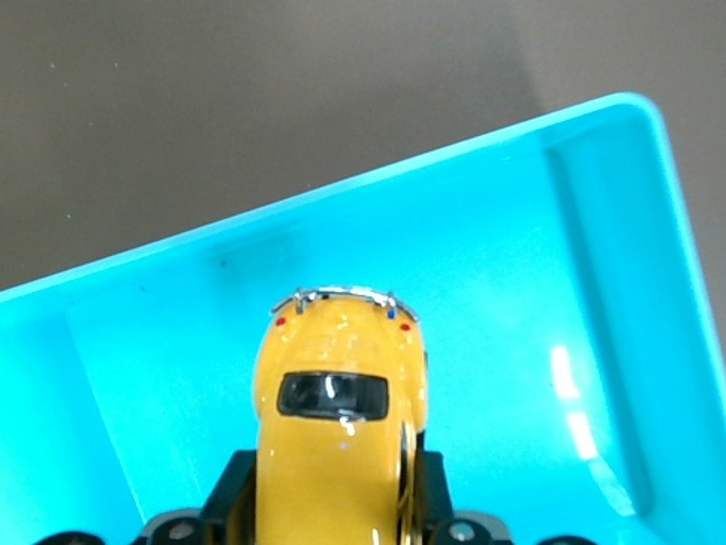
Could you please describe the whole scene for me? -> A yellow toy car with a dark window and a silver bumper is between the black fingers of a gripper at the bottom of the view. Beneath it is an open, bright turquoise plastic bin that looks otherwise empty. The bin rests on a plain grey-brown surface.
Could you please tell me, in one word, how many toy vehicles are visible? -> One
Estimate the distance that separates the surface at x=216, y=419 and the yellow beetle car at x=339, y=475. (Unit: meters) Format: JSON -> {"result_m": 0.221}
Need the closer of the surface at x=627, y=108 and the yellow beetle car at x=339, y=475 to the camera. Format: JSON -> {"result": "yellow beetle car at x=339, y=475"}
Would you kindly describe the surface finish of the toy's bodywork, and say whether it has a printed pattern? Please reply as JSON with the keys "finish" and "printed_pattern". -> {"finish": "smooth and glossy", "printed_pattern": false}
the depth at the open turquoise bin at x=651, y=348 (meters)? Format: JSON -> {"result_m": 0.274}
